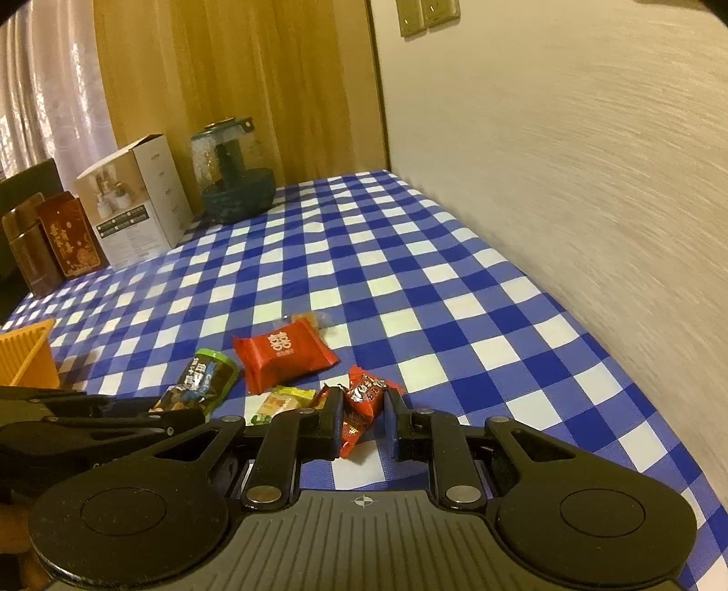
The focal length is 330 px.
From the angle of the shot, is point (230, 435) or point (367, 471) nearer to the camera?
point (230, 435)

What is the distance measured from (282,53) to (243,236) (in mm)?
351

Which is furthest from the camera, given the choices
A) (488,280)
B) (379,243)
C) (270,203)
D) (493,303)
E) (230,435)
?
(270,203)

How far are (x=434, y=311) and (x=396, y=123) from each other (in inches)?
16.95

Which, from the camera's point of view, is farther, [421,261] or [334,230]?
[334,230]

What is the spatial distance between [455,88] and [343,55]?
30.4cm

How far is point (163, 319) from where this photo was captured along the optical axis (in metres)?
0.328

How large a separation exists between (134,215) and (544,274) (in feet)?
1.827

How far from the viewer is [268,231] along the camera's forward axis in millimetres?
463

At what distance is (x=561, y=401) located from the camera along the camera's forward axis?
7.28 inches

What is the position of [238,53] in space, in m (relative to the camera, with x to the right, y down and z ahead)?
(-0.219, -0.460, 0.436)

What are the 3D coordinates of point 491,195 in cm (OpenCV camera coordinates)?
(13.6, -12.7, 32.7)

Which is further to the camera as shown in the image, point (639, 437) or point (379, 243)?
point (379, 243)

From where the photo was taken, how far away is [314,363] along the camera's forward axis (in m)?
0.237

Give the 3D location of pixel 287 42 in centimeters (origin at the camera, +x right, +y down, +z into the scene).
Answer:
(-13.2, -48.2, 44.7)

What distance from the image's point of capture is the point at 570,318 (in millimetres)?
237

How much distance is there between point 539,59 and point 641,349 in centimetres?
22.8

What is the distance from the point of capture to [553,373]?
204 millimetres

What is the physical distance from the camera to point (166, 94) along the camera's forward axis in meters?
0.440

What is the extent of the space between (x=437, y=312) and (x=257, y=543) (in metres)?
0.246

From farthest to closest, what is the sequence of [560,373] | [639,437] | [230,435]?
[560,373], [639,437], [230,435]

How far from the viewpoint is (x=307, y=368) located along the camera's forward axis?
23.4 centimetres

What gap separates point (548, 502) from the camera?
5.0 centimetres
